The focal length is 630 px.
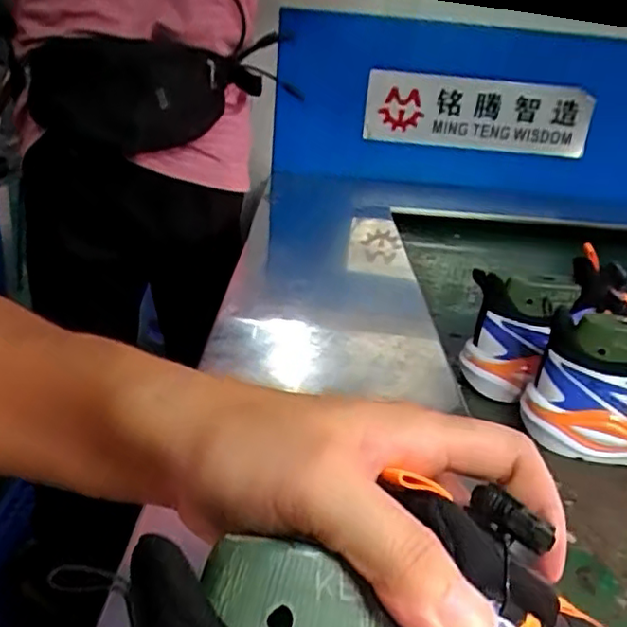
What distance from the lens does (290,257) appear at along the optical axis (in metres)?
1.901

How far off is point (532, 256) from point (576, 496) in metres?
0.732

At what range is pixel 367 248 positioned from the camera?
1481mm

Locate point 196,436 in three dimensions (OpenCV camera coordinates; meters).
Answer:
(-0.036, 0.038, 0.193)

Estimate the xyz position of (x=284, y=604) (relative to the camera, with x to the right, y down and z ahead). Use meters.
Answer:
(-0.008, 0.078, 0.167)

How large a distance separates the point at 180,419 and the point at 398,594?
0.086 meters

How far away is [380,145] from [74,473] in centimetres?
120.5

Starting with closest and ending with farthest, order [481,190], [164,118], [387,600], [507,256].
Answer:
1. [387,600]
2. [164,118]
3. [507,256]
4. [481,190]

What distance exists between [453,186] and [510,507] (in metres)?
1.255

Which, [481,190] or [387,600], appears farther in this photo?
[481,190]

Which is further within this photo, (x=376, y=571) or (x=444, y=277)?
(x=444, y=277)

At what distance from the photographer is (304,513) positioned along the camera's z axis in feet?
0.560

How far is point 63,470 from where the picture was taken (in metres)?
0.244

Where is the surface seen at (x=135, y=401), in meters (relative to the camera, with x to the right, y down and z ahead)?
(-0.061, 0.030, 0.213)

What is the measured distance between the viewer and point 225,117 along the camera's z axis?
1.024 m

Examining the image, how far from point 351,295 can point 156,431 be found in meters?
1.568

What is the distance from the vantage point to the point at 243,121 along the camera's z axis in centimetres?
106.6

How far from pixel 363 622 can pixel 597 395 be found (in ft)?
1.287

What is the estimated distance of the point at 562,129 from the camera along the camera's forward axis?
3.908ft

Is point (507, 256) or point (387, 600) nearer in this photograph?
point (387, 600)

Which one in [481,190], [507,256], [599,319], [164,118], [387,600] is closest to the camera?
[387,600]

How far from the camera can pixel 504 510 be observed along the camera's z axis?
0.194m

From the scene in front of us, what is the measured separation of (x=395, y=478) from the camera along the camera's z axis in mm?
191
